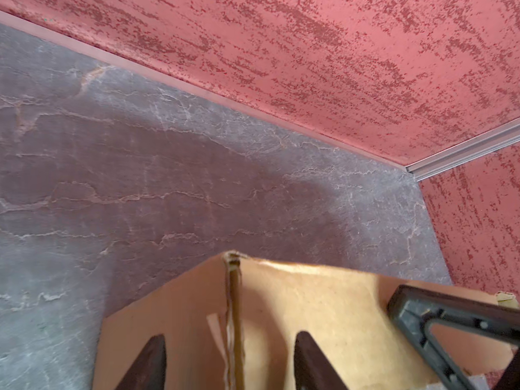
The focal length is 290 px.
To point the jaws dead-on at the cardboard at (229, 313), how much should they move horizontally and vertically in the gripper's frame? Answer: left: 0 centimeters / up: 1 centimeter
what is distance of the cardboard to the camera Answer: 9 centimeters
